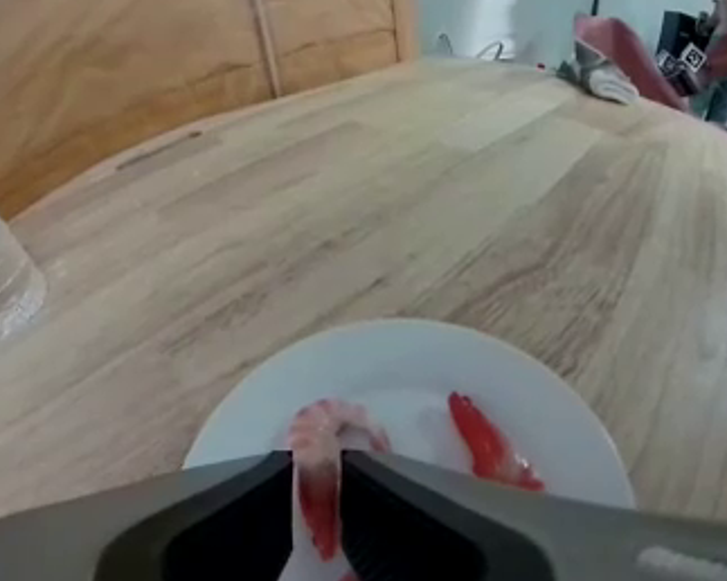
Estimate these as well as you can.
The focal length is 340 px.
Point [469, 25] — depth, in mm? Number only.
1186
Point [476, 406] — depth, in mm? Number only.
123
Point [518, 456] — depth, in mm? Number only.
110
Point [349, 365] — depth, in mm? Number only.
138
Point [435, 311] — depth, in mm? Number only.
168
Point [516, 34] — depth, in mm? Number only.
1446
